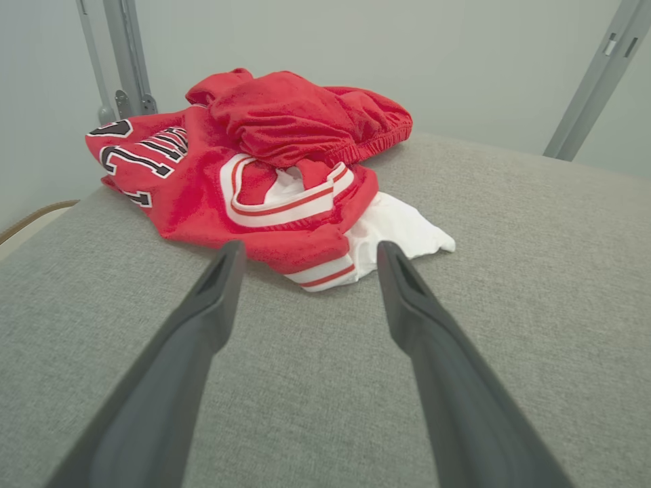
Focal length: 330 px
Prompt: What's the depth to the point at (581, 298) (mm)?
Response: approximately 219 millimeters

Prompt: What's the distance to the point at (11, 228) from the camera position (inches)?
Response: approximately 18.2 inches

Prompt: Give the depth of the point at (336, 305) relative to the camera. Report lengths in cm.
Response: approximately 19.6 centimeters

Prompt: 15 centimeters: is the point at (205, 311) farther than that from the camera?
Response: no

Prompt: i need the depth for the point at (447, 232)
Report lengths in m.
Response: approximately 0.254 meters

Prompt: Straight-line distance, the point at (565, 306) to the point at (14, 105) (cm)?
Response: approximately 70.0 centimeters

